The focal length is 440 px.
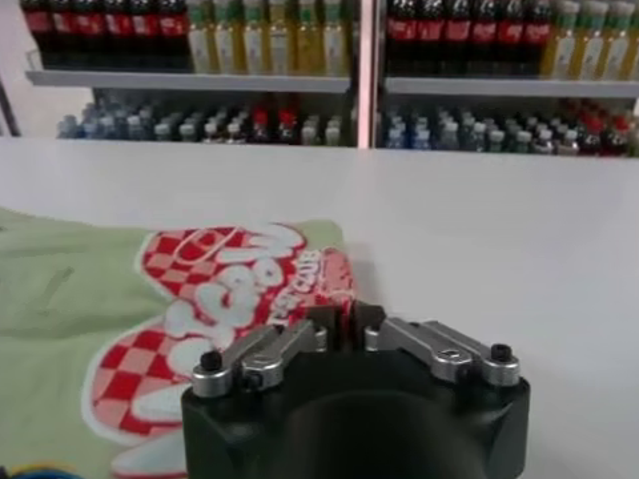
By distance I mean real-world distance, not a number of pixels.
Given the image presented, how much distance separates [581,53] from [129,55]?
4.047 feet

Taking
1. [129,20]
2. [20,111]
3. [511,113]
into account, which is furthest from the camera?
[20,111]

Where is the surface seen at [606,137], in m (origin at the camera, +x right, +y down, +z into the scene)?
(0.831, -0.295, 1.190)

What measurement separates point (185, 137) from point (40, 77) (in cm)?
40.8

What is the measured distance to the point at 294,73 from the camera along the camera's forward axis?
1.237 meters

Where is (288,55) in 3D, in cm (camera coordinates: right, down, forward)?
(-8.3, -50.5, 120.9)

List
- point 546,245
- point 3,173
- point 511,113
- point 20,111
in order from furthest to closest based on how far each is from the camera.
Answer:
1. point 20,111
2. point 511,113
3. point 3,173
4. point 546,245

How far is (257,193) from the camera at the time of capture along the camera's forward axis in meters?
0.368

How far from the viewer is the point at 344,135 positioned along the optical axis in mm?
1331

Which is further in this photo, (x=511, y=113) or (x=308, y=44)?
(x=511, y=113)

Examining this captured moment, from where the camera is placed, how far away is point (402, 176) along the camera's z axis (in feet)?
1.288

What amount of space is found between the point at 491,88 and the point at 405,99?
1.088 ft

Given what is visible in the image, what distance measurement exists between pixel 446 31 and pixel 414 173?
93.6 centimetres

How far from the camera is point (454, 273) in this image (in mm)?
261

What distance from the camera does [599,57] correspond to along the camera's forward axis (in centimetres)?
111.4

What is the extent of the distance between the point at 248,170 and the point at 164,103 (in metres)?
1.245

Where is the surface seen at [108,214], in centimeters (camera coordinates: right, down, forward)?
(-15.5, -1.8, 33.6)

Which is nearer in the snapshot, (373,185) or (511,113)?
(373,185)

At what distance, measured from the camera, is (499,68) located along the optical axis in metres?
1.177

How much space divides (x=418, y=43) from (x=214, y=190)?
998mm

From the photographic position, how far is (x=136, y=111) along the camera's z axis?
1428mm

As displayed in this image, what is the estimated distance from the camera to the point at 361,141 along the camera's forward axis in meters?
1.170

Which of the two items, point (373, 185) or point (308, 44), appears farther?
point (308, 44)
